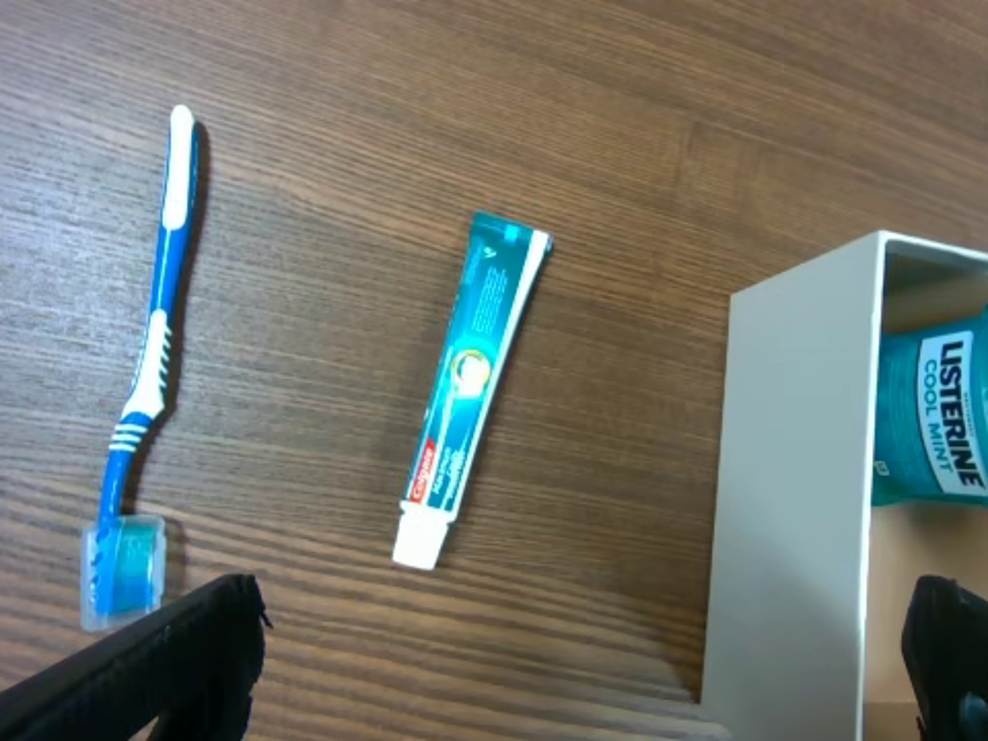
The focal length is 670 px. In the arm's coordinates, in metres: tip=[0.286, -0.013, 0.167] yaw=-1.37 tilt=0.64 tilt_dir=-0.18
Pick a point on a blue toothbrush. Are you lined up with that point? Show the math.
Blue toothbrush: pixel (122, 558)
Where the gripper would land if lowered straight down: (462, 513)
Gap right in the picture: about -0.114 m
Gap up in the picture: about -0.014 m
Picture right, in the arm's axes = (cos(yaw), sin(yaw)) = (cos(-1.37), sin(-1.37)) = (0.199, -0.980)
Picture up, in the arm's axes = (-sin(yaw), cos(yaw)) = (0.980, 0.199)
Move = gap right * picture right + gap up * picture up = -0.114 * (0.199, -0.980) + (-0.014) * (0.980, 0.199) = (-0.036, 0.109) m
Goal = tip + move = (0.286, -0.013) + (-0.036, 0.109) = (0.250, 0.096) m
Distance to move = sqrt((-0.036)^2 + 0.109^2) = 0.115 m
Lined up (within 0.02 m)? 0.115 >= 0.02, so no
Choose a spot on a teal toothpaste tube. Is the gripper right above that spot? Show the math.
Teal toothpaste tube: pixel (507, 245)
Where the gripper would land if lowered straight down: (462, 513)
Gap right in the picture: about 0.013 m
Gap up in the picture: about 0.110 m
Picture right, in the arm's axes = (cos(yaw), sin(yaw)) = (cos(-1.37), sin(-1.37)) = (0.199, -0.980)
Picture up, in the arm's axes = (-sin(yaw), cos(yaw)) = (0.980, 0.199)
Move = gap right * picture right + gap up * picture up = 0.013 * (0.199, -0.980) + 0.110 * (0.980, 0.199) = (0.110, 0.009) m
Goal = tip + move = (0.286, -0.013) + (0.110, 0.009) = (0.396, -0.004) m
Distance to move = sqrt(0.110^2 + 0.009^2) = 0.110 m
Lined up (within 0.02 m)? 0.110 >= 0.02, so no
